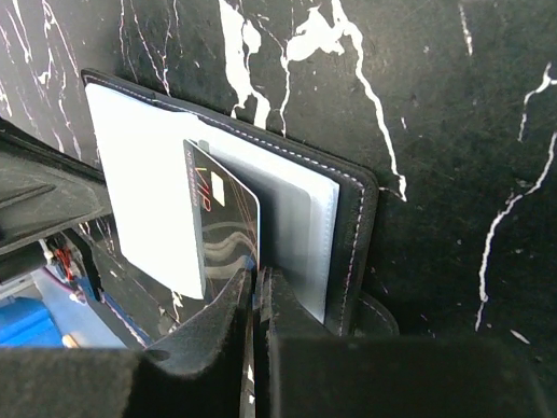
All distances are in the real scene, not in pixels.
Q1. Any idea how far the spot at column 190, row 141 is from the spot at column 268, row 117?
A1. approx. 1.3 in

Q2. Any idea how far the spot at column 127, row 70 is from the spot at column 56, row 331?
A2. approx. 28.9 in

Q3. Any idea how far the spot at column 204, row 269 is from the spot at column 463, row 178?
A3. approx. 4.8 in

Q4. Determine whether the spot at column 127, row 70 is located at a distance greater than 18 in from the camera. True or false?
A4. false

Q5. The spot at column 407, row 23 vs the spot at column 204, row 269, which is nearer the lens?
A5. the spot at column 407, row 23

Q6. The spot at column 268, row 117 or the spot at column 463, row 178, farther from camera?
A6. the spot at column 268, row 117

Q7. What distance separates the spot at column 190, row 141 from the camera?
A7. approx. 6.0 in

Q8. distance from camera to the spot at column 56, row 331?
A8. approx. 30.3 in

